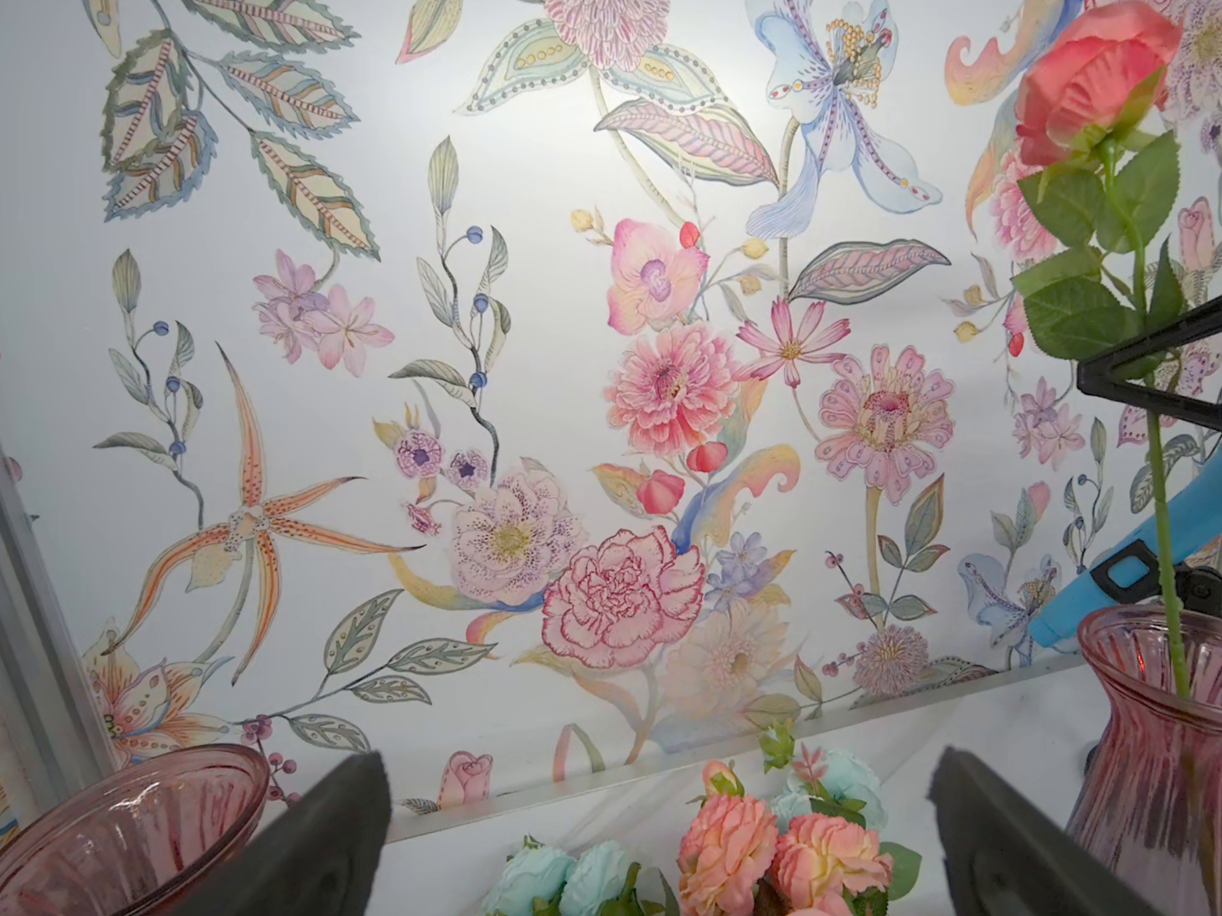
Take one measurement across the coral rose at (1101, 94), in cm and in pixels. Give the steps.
Actual size: about 4.6 cm
Edges: (1051, 50), (1134, 124)
Size in pixels = sqrt((1134 - 1051)^2 + (124 - 50)^2) = 111 px
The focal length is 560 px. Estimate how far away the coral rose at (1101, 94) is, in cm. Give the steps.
Distance from the camera = focal length * actual size / size in pixels = 560 * 4.6 / 111 = 23.2 cm
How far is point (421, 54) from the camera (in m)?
0.405
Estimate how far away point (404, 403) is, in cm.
45.3
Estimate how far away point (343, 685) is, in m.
0.493
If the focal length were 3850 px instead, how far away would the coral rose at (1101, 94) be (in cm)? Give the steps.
Distance from the camera = focal length * actual size / size in pixels = 3850 * 4.6 / 111 = 159.5 cm
